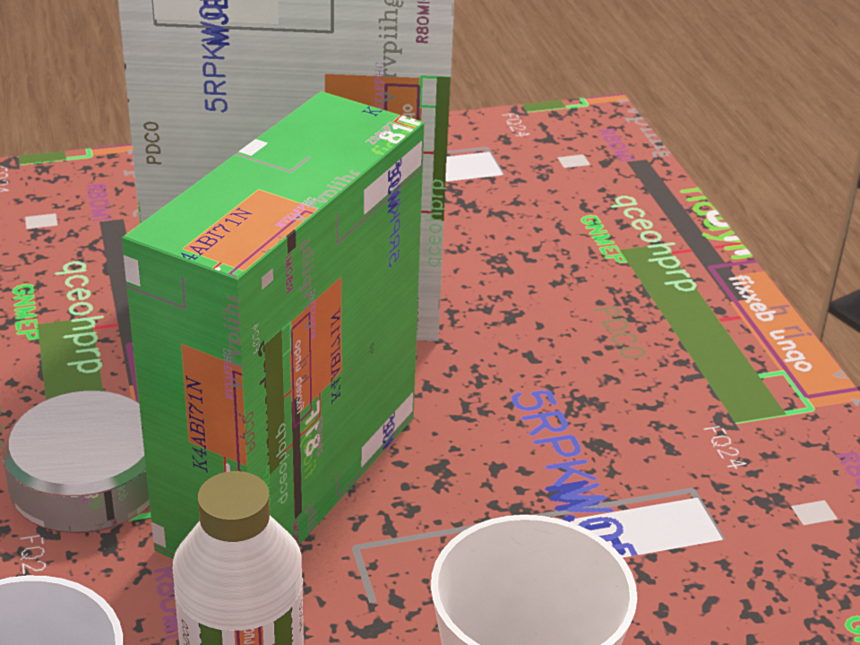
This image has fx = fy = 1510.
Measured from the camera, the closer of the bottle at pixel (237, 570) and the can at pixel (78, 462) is the bottle.
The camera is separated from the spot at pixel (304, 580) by seven hundred seventy-nine millimetres.
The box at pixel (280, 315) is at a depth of six hundred ninety-eight millimetres.
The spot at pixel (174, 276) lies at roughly six hundred seventy-one millimetres from the camera.
